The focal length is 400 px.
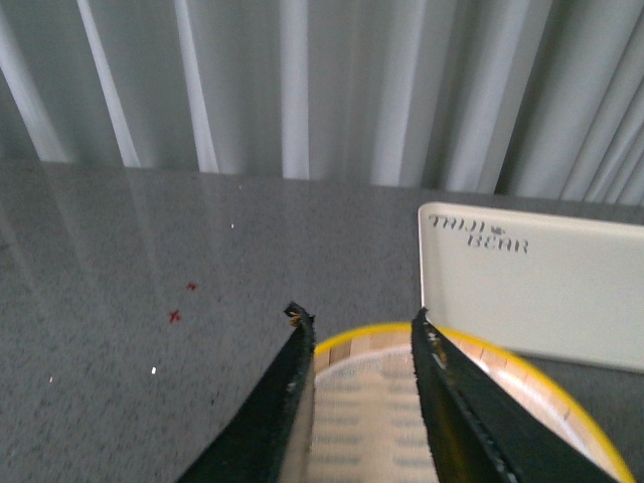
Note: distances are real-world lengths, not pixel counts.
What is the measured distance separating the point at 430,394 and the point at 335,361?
0.224m

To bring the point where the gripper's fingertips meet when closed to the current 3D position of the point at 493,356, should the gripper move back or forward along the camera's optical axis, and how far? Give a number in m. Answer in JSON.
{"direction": "forward", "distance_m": 0.196}

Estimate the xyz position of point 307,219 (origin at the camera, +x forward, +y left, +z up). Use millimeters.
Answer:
(578, 20, 41)

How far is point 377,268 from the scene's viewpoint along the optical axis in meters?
0.483

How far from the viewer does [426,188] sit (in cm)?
67.8

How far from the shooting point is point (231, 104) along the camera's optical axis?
61.4 centimetres

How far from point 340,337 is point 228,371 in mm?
115

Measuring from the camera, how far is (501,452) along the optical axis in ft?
0.203

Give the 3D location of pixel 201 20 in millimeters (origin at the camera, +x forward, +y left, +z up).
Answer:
(539, 162, 308)

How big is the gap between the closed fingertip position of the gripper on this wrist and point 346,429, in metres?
0.206

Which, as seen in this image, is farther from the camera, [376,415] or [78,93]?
[78,93]

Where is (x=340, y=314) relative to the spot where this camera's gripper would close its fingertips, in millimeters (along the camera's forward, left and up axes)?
(310, -11, -46)

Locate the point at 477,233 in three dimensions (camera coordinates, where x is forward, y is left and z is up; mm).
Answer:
(573, -223, 21)

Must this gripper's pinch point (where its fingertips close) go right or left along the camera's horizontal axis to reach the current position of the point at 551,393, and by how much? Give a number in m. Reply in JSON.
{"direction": "right", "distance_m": 0.149}

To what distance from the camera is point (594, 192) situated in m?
0.635

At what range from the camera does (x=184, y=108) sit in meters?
0.615

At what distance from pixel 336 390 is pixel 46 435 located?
21.6cm

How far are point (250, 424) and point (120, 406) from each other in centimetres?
30.6

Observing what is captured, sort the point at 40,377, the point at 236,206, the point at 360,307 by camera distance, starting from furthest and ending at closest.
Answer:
the point at 236,206, the point at 360,307, the point at 40,377

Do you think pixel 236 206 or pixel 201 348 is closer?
pixel 201 348

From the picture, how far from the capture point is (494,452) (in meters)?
0.063

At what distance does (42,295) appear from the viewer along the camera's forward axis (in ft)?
1.376

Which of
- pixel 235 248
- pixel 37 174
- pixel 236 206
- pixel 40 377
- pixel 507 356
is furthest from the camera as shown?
pixel 37 174

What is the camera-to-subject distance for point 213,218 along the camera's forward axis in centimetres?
56.9

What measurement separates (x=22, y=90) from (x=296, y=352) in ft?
2.477

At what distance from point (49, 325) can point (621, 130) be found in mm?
764

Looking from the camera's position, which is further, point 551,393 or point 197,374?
point 197,374
